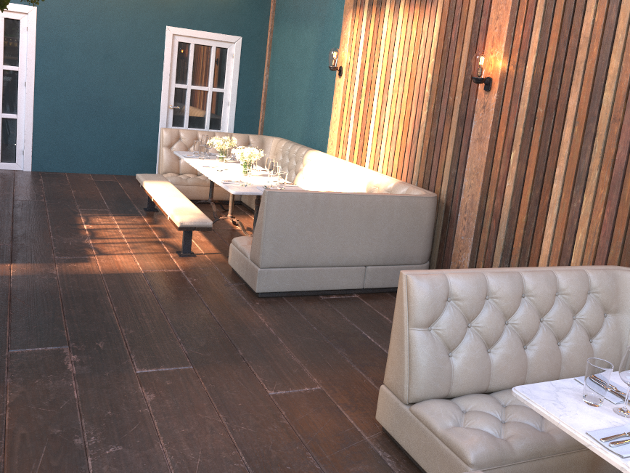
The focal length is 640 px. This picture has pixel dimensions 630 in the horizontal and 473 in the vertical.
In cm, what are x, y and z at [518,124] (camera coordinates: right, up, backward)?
(156, 85, -482)

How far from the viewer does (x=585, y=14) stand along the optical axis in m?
4.23

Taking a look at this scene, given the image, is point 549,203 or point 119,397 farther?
point 549,203

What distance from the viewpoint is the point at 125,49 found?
29.7 feet

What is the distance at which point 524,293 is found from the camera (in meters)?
3.37

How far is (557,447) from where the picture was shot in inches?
112

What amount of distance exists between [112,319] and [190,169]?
172 inches

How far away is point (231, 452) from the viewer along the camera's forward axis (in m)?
3.02

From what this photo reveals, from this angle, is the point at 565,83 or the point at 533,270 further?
the point at 565,83

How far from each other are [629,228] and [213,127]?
7139 millimetres

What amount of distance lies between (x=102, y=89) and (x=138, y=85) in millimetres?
504

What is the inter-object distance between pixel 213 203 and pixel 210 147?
0.67 meters

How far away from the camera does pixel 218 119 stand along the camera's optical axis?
992cm

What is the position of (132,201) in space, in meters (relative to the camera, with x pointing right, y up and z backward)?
(-2.22, 0.43, -7.87)

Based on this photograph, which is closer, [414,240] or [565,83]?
[565,83]

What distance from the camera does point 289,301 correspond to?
505cm

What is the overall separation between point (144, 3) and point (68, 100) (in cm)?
173

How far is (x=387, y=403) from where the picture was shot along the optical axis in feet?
10.6

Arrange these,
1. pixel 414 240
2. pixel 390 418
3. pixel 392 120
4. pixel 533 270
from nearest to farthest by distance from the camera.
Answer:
1. pixel 390 418
2. pixel 533 270
3. pixel 414 240
4. pixel 392 120

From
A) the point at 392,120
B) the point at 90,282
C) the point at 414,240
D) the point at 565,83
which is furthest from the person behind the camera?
the point at 392,120

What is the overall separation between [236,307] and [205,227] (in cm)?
115

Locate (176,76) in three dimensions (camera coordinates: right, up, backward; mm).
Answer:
(-2053, 2373, -9495)

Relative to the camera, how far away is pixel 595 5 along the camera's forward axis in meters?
4.15
